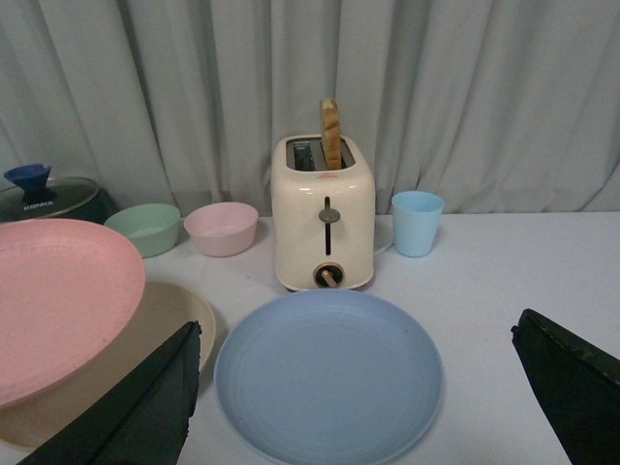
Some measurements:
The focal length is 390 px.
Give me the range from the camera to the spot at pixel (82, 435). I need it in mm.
63 millimeters.
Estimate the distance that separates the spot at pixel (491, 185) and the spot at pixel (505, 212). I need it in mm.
72 millimeters.
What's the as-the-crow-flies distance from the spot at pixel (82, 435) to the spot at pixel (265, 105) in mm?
574 millimeters.
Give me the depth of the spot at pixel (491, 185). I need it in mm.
667 millimeters.
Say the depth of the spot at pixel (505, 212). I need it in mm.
705 millimeters.
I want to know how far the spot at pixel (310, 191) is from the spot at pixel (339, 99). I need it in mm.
205 millimeters.
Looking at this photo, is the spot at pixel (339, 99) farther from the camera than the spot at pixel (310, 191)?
Yes.
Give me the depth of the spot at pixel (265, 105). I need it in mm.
586 millimeters.
